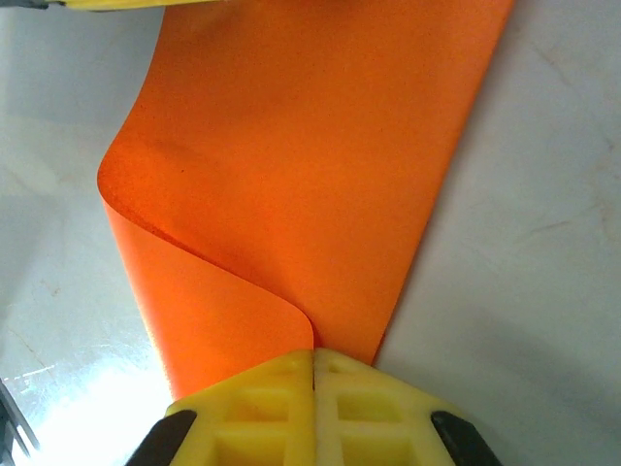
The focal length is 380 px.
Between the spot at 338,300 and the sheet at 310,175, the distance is three centimetres.
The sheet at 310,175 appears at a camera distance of nine centimetres.
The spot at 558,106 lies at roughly six centimetres from the camera.
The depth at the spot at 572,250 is seven centimetres.
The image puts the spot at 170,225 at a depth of twelve centimetres.
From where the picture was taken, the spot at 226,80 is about ten centimetres away.
